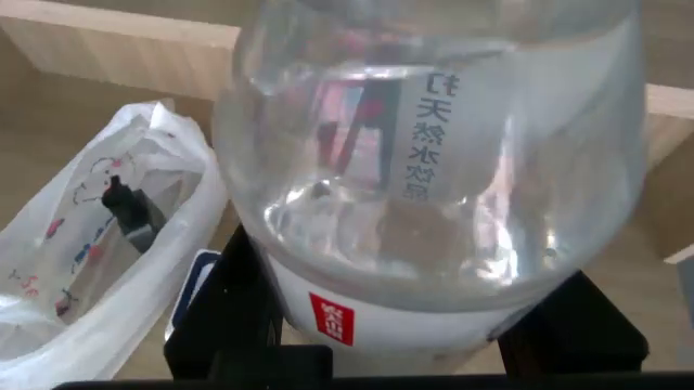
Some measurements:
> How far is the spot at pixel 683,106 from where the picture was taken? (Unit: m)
It's roughly 0.279 m from the lens.
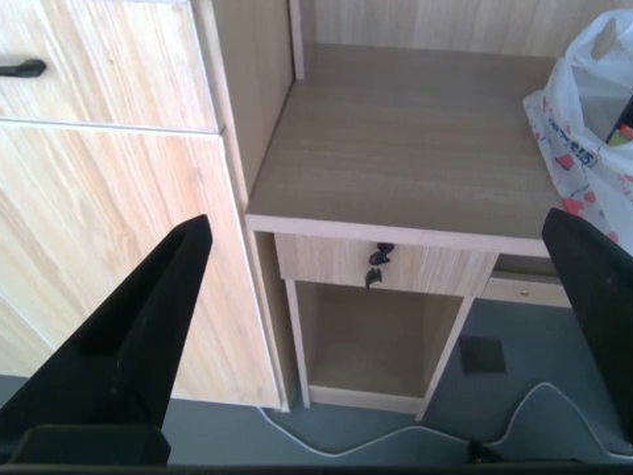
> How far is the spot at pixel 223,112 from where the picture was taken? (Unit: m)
It's roughly 0.456 m from the lens.
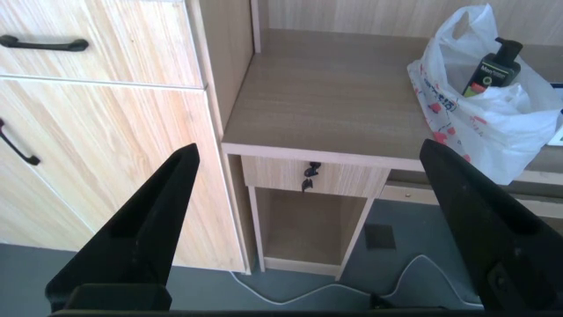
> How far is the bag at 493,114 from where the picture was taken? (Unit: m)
It's roughly 0.422 m from the lens.
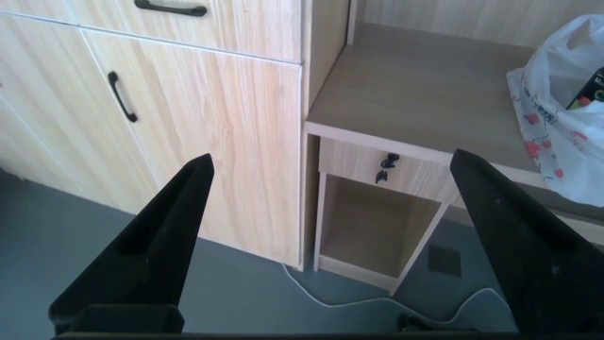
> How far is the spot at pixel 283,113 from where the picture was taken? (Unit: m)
It's roughly 0.591 m from the lens.
